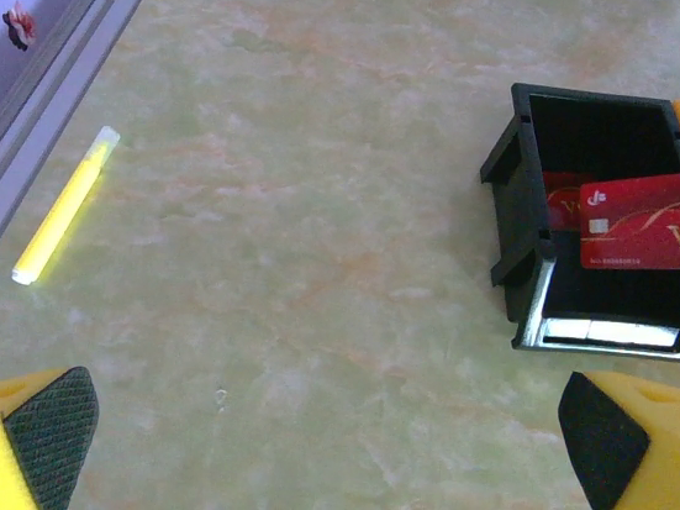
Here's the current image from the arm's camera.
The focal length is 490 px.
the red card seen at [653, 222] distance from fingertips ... 0.263 metres
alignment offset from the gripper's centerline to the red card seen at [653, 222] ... right 0.186 metres; down 0.067 metres
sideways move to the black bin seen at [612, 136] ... right 0.218 metres
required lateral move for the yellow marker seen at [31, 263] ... left
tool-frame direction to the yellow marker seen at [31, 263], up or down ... down
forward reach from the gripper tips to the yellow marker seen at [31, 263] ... 0.196 metres
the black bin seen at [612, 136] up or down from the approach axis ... down
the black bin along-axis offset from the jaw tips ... 0.291 metres
